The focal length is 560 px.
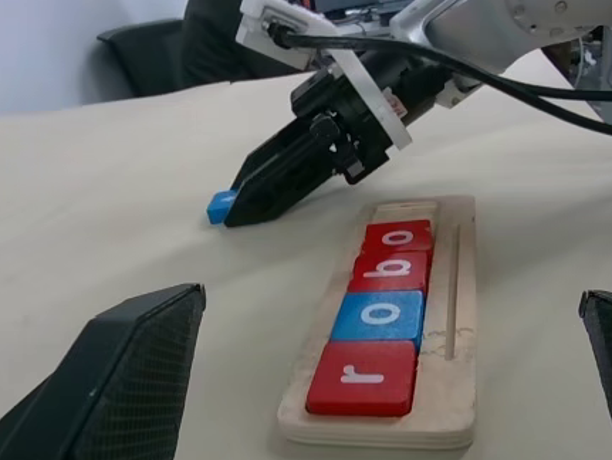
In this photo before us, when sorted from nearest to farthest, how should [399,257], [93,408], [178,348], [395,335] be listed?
1. [93,408]
2. [178,348]
3. [395,335]
4. [399,257]

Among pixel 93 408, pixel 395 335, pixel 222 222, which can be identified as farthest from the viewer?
pixel 222 222

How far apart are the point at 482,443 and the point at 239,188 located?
0.771 feet

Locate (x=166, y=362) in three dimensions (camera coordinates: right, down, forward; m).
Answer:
(-0.021, 0.020, 0.084)

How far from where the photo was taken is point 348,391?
183 millimetres

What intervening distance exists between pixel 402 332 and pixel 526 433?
5.7cm

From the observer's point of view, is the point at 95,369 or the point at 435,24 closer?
the point at 95,369

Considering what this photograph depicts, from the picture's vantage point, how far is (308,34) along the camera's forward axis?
27.9 centimetres

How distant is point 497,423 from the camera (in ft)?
0.571

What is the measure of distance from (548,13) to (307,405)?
0.221m

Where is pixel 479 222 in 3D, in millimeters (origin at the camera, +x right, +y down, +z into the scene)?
(96, -4, 304)

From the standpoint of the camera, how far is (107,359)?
6.9cm

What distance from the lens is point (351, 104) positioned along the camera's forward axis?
1.013 ft

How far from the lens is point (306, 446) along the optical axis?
0.184m

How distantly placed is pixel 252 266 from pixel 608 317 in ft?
0.772

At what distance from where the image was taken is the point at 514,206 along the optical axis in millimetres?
311

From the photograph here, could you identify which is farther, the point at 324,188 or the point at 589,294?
the point at 324,188

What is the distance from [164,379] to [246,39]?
0.234 meters

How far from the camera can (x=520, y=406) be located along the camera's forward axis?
178 mm

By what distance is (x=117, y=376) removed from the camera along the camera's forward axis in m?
0.068

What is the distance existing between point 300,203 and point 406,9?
5.37 inches

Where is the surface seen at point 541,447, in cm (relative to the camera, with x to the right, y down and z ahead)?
(7.2, 6.7, 16.1)

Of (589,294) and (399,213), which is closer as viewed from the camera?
(589,294)
